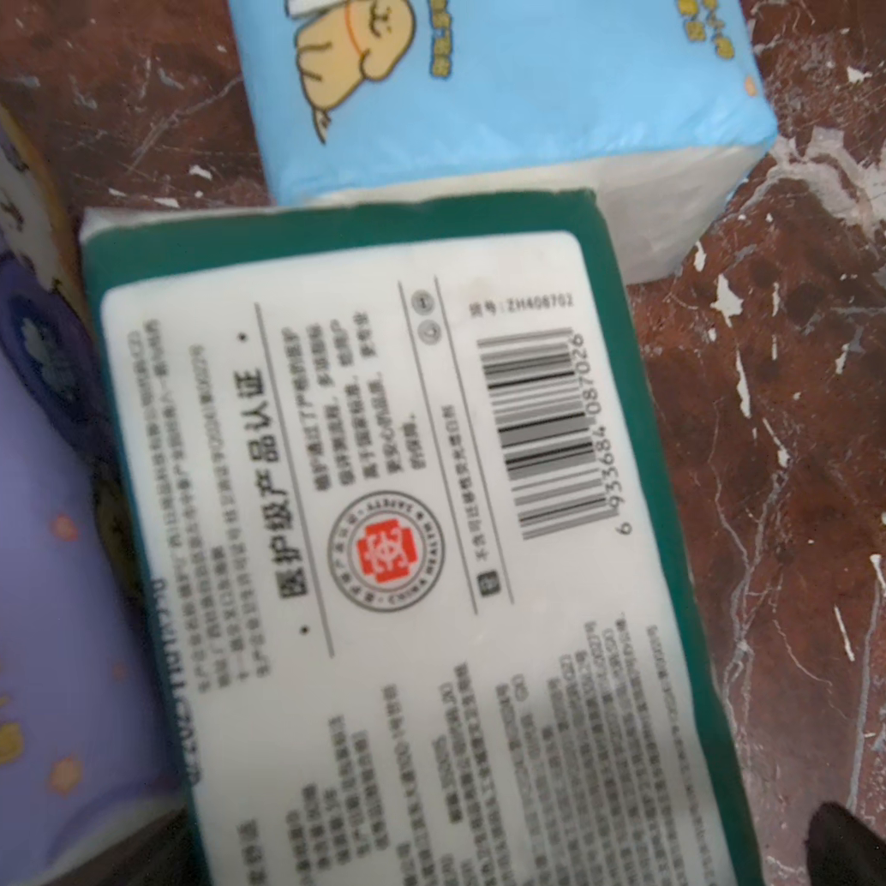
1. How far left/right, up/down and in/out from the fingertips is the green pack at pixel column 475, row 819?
left: 7mm, then up: 10mm, then back: 5mm
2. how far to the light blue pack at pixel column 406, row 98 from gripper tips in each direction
left: 19mm, then up: 102mm, then forward: 54mm
